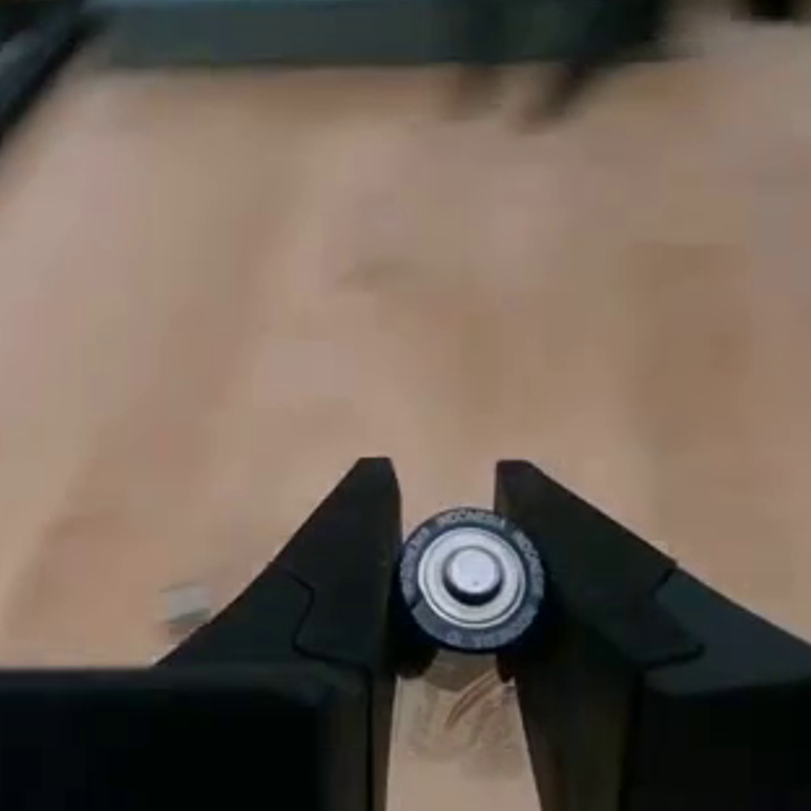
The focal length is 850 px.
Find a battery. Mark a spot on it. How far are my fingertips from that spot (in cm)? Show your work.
Where the fingertips would meet: pixel (462, 499), depth ≈ 11.0 cm
Battery: pixel (471, 567), depth ≈ 8.0 cm
Forward = object depth − fingertip depth = 8.0 − 11.0 = -3.0 cm
Right of the fingertips ≈ -0.2 cm
Down from the fingertips ≈ 0.1 cm
Distance = √(forward² + right² + down²) = √((-3.0)² + (-0.2)² + 0.1²) = 3.0 cm
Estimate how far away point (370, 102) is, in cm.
44.7
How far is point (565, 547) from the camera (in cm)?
8.0
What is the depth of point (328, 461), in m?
0.285
